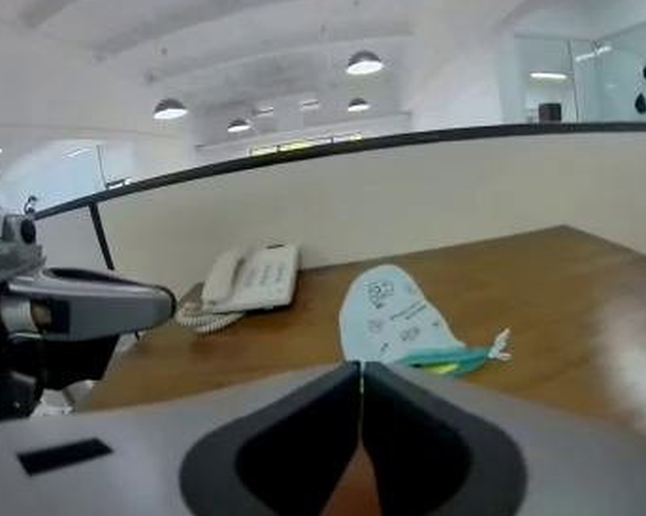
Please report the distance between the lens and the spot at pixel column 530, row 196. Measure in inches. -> Roughly 23.2 in.
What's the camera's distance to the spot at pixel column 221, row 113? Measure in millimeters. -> Around 4819 mm.
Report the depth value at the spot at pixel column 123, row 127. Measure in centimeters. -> About 404.6 cm.
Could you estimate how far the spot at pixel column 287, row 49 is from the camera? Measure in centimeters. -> That's 392.4 cm.
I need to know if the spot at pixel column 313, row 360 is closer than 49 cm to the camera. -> Yes.
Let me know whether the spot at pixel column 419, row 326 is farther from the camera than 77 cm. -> No.
